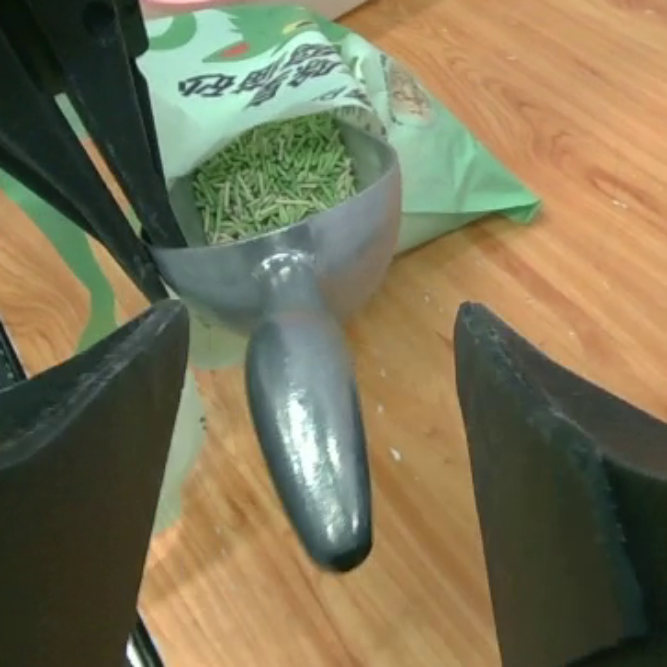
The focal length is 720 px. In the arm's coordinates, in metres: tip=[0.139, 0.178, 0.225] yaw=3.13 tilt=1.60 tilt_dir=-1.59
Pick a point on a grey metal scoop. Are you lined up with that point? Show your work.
Grey metal scoop: at (285, 287)
Where the gripper would land if lowered vertically: (370, 606)
Error right in the picture ≈ -0.012 m
Error up in the picture ≈ 0.026 m
Picture right, in the arm's axes = (cos(yaw), sin(yaw)) = (cos(3.13), sin(3.13)) = (-1.000, 0.012)
Picture up, in the arm's axes = (-sin(yaw), cos(yaw)) = (-0.012, -1.000)
Move = error right × picture right + error up × picture up = -0.012 × (-1.000, 0.012) + 0.026 × (-0.012, -1.000) = (0.012, -0.026) m
Goal = tip + move = (0.139, 0.178) + (0.012, -0.026) = (0.151, 0.152) m
Length of the move = √(0.012² + (-0.026)²) = 0.029 m
Lined up (within 0.02 m)? 0.029 ≥ 0.02, so no
